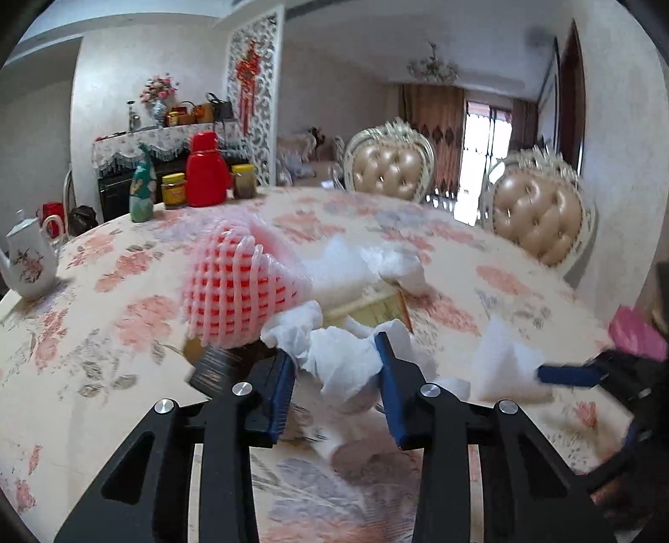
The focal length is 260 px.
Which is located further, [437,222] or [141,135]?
[141,135]

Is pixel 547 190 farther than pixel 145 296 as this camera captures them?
Yes

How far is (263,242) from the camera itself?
13.5 cm

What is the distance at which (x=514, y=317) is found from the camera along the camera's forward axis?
30.1 cm

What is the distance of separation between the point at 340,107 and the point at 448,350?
4.641 meters

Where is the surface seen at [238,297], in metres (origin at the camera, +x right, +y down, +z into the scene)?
(-0.047, 0.012, 0.122)

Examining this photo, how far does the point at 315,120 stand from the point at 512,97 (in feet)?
12.261

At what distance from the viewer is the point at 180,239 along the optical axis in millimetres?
494

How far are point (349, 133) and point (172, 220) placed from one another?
4.417m

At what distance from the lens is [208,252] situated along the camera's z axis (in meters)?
0.125

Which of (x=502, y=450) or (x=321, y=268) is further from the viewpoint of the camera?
(x=321, y=268)

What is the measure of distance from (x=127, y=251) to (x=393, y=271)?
0.534 meters

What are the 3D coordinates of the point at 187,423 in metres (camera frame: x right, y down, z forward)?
(-0.047, 0.049, 0.064)

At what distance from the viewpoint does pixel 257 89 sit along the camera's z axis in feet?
6.733

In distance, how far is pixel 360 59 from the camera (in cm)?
337.8

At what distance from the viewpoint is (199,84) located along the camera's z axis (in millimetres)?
2031

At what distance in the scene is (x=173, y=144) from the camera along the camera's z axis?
190.2 centimetres

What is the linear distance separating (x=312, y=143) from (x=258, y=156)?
1304 mm

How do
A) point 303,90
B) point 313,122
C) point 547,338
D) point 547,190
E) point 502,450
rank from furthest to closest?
point 313,122, point 303,90, point 547,190, point 547,338, point 502,450

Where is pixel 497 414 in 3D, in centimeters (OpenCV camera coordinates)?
(5.0, 4.3, 6.0)

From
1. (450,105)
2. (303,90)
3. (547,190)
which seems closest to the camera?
(547,190)

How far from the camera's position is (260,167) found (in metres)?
2.408

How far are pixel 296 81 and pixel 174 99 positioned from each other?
73.84 inches
